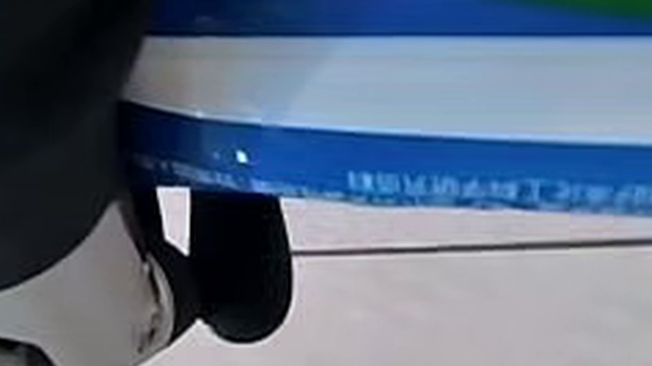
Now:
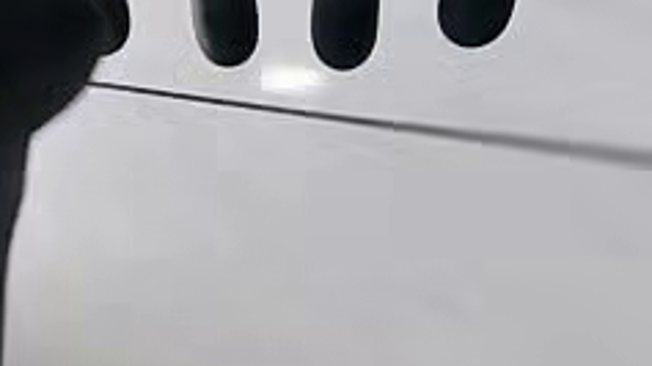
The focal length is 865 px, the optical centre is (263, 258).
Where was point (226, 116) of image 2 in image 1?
hidden
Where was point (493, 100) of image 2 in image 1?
hidden
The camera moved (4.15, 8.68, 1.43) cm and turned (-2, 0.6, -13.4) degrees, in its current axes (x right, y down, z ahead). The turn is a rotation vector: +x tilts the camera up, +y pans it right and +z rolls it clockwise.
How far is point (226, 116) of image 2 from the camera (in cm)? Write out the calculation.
Same point in image 1: hidden, so can't triangulate
Estimated depth: about 74.9 cm
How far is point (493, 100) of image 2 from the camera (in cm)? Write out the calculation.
Same point in image 1: hidden, so can't triangulate
Estimated depth: about 60.2 cm
